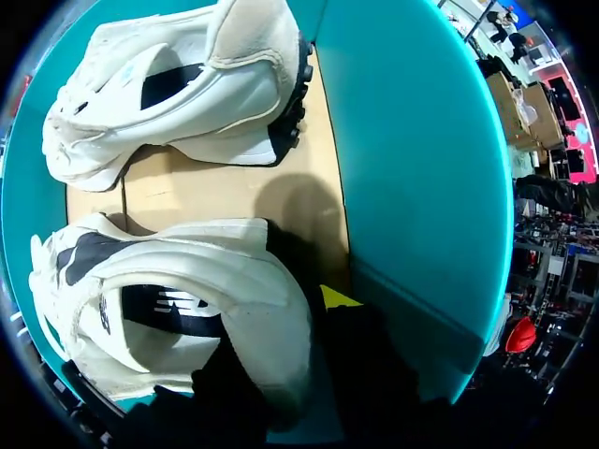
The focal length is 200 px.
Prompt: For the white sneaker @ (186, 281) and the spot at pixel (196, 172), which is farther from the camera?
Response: spot at pixel (196, 172)

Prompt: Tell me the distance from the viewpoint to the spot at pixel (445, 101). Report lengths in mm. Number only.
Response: 44

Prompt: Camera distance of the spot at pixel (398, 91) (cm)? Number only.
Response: 6.6

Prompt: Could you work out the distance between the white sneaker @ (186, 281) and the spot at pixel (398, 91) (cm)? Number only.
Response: 11.8

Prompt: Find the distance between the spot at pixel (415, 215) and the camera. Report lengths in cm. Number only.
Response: 7.5

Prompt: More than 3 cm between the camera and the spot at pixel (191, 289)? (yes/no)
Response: Yes.

